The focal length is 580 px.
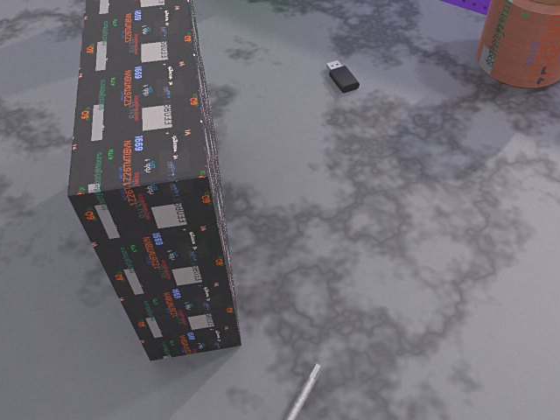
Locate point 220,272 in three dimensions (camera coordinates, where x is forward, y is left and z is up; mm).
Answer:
(308, 32, -33)

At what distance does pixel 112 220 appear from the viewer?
262 mm

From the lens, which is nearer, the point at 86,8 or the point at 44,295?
the point at 86,8

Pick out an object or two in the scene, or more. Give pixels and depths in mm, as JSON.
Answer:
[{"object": "box", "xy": [153, 175], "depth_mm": 250}, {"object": "plug", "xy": [342, 77], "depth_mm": 531}]

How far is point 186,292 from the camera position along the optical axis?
1.044 feet

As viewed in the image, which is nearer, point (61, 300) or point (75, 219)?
point (61, 300)

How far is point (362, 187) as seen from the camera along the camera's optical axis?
1.506ft

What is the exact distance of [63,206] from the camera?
45.8 cm

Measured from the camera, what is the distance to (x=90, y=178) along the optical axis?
250mm

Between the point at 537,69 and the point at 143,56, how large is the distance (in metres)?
0.359

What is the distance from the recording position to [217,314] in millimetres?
342

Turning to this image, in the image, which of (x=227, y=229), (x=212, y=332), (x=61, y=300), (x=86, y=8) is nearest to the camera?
(x=86, y=8)

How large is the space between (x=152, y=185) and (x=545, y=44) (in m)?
0.384

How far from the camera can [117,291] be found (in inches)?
12.08

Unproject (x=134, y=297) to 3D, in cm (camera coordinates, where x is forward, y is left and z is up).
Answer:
(31.4, 7.8, -4.7)

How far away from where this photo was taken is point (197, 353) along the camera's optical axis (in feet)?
1.233

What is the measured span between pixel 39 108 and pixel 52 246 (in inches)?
6.29

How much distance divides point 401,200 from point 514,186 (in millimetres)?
91
